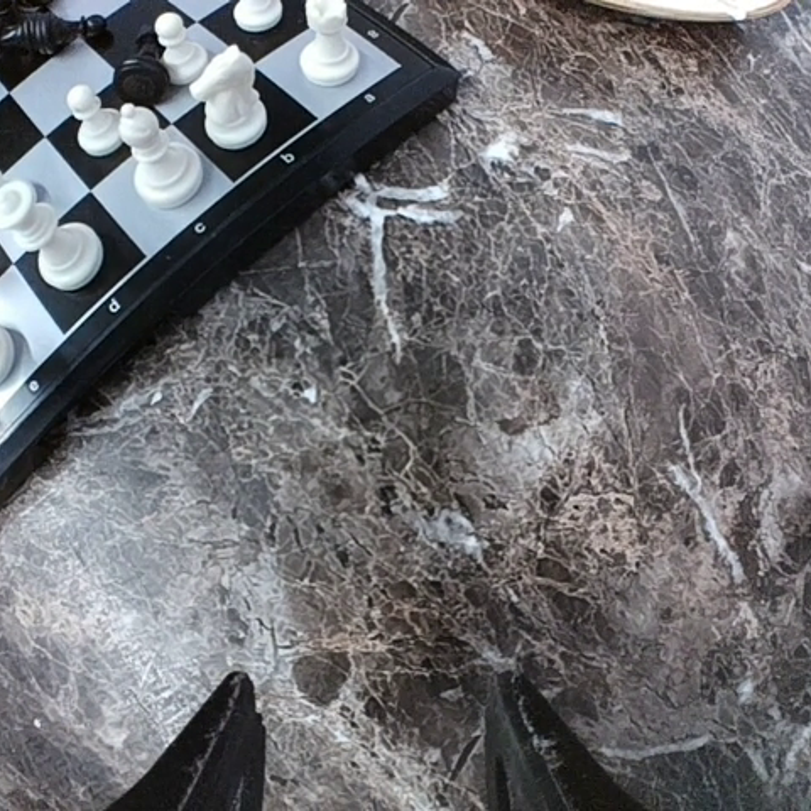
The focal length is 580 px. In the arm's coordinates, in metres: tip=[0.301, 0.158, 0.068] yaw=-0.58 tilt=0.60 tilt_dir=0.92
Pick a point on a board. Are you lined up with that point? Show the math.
Board: at (7, 117)
Where the gripper would land, going straight down: (365, 629)
Gap right in the image ≈ -0.122 m
Gap up in the image ≈ 0.158 m
Image right, in the arm's axes = (cos(yaw), sin(yaw)) = (cos(-0.58), sin(-0.58)) = (0.836, -0.548)
Image up, in the arm's axes = (-sin(yaw), cos(yaw)) = (0.548, 0.836)
Move = gap right × image right + gap up × image up = -0.122 × (0.836, -0.548) + 0.158 × (0.548, 0.836) = (-0.015, 0.199) m
New position = tip + move = (0.301, 0.158) + (-0.015, 0.199) = (0.286, 0.357) m
Distance to move = √((-0.015)² + 0.199²) = 0.200 m
Lined up (within 0.02 m)? 0.200 ≥ 0.02, so no
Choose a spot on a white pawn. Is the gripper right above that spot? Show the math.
White pawn: at (97, 134)
Where the gripper would land, going straight down: (365, 629)
Gap right in the image ≈ -0.080 m
Gap up in the image ≈ 0.139 m
Image right, in the arm's axes = (cos(yaw), sin(yaw)) = (cos(-0.58), sin(-0.58)) = (0.836, -0.548)
Image up, in the arm's axes = (-sin(yaw), cos(yaw)) = (0.548, 0.836)
Move = gap right × image right + gap up × image up = -0.080 × (0.836, -0.548) + 0.139 × (0.548, 0.836) = (0.009, 0.160) m
New position = tip + move = (0.301, 0.158) + (0.009, 0.160) = (0.310, 0.318) m
Distance to move = √(0.009² + 0.160²) = 0.160 m
Lined up (within 0.02 m)? 0.160 ≥ 0.02, so no
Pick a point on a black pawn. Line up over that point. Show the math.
Black pawn: at (142, 80)
Where the gripper would land, going straight down: (365, 629)
Gap right in the image ≈ -0.067 m
Gap up in the image ≈ 0.155 m
Image right, in the arm's axes = (cos(yaw), sin(yaw)) = (cos(-0.58), sin(-0.58)) = (0.836, -0.548)
Image up, in the arm's axes = (-sin(yaw), cos(yaw)) = (0.548, 0.836)
Move = gap right × image right + gap up × image up = -0.067 × (0.836, -0.548) + 0.155 × (0.548, 0.836) = (0.029, 0.166) m
New position = tip + move = (0.301, 0.158) + (0.029, 0.166) = (0.330, 0.324) m
Distance to move = √(0.029² + 0.166²) = 0.169 m
Lined up to begin with (within 0.02 m)? 0.169 ≥ 0.02, so no
